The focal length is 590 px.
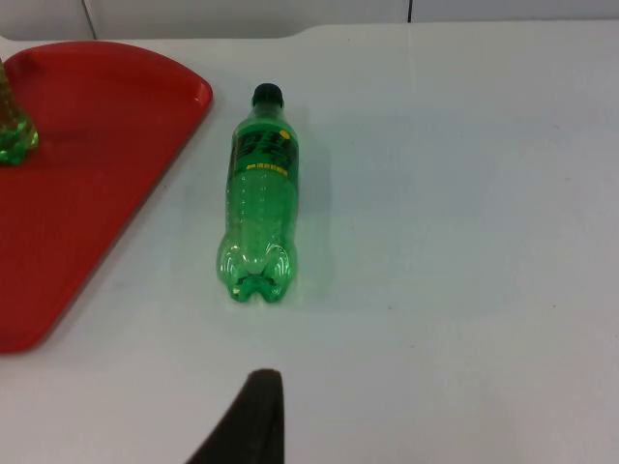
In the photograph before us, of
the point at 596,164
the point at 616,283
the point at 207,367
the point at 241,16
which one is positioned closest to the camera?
the point at 207,367

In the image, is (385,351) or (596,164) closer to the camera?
(385,351)

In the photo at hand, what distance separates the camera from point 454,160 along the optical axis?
56.7 centimetres

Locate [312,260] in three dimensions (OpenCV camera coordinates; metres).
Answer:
(0.004, 0.010, 0.495)

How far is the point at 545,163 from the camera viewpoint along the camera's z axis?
559 mm

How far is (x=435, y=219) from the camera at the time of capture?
51.9cm

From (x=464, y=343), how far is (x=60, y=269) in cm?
33.0

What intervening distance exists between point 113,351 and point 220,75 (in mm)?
356

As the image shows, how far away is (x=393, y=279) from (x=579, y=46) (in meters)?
0.40

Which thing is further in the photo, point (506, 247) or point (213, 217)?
point (213, 217)

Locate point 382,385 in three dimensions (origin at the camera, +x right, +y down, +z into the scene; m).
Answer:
(0.053, 0.097, 0.420)

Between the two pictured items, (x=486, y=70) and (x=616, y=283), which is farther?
(x=486, y=70)

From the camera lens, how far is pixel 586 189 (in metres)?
0.54

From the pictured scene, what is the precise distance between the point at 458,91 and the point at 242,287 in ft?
1.13

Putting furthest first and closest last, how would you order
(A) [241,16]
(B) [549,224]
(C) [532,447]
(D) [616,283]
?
(A) [241,16]
(B) [549,224]
(D) [616,283]
(C) [532,447]

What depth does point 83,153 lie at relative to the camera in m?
0.59

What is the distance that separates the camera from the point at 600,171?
54.9 cm

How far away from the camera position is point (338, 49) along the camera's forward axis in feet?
2.28

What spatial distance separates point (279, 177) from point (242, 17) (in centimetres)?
33.9

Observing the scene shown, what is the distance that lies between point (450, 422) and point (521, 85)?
1.309 ft

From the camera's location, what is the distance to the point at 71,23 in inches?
29.45

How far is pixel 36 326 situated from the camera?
0.46 meters

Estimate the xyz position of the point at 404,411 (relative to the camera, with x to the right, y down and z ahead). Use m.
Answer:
(0.066, 0.112, 0.408)
